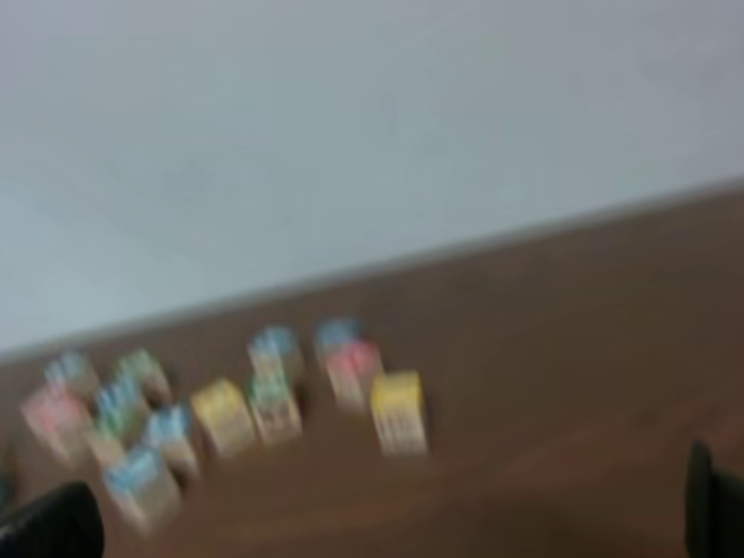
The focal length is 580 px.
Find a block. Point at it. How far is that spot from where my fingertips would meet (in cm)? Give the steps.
Where the fingertips would meet: at (381, 532), depth: about 9.5 cm
Block: at (219, 401), depth: about 40.6 cm
Ahead = object depth - fingertip depth = 40.6 - 9.5 = 31.1 cm
Right of the fingertips: about -11.4 cm
Down from the fingertips: about 2.3 cm
Total distance = sqrt(ahead^2 + right^2 + down^2) = sqrt(31.1^2 + (-11.4)^2 + 2.3^2) = 33.2 cm
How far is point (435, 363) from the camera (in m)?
0.444
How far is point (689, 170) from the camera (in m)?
0.618
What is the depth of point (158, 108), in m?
0.539
